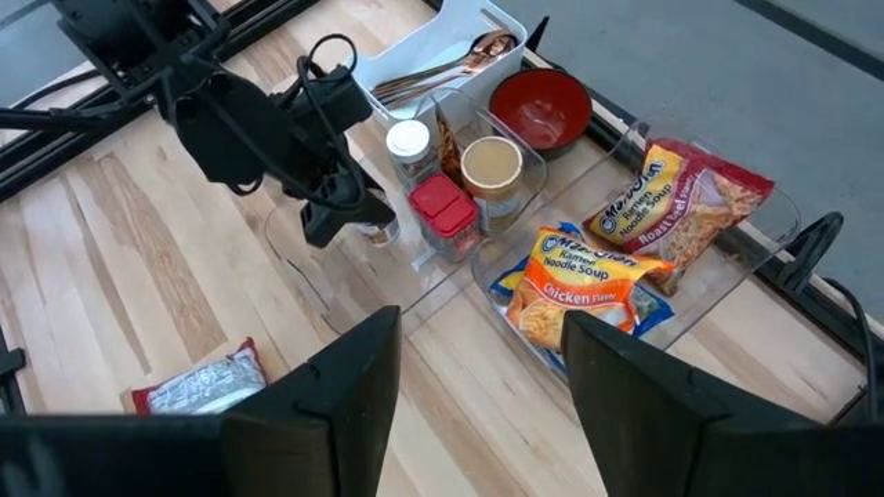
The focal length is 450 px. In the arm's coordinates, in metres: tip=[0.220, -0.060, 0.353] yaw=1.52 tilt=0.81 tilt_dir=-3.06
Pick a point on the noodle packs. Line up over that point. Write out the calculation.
Noodle packs: at (580, 282)
Going straight down, the gripper lands at: (504, 428)
Gap right in the picture ≈ 0.073 m
Gap up in the picture ≈ 0.112 m
Picture right, in the arm's axes = (cos(yaw), sin(yaw)) = (cos(1.52), sin(1.52)) = (0.051, 0.999)
Picture up, in the arm's axes = (-sin(yaw), cos(yaw)) = (-0.999, 0.051)
Move = gap right × picture right + gap up × picture up = 0.073 × (0.051, 0.999) + 0.112 × (-0.999, 0.051) = (-0.108, 0.079) m
New position = tip + move = (0.220, -0.060) + (-0.108, 0.079) = (0.112, 0.019) m
Distance to move = √((-0.108)² + 0.079²) = 0.134 m
Already lined up (within 0.02 m)? 0.134 ≥ 0.02, so no
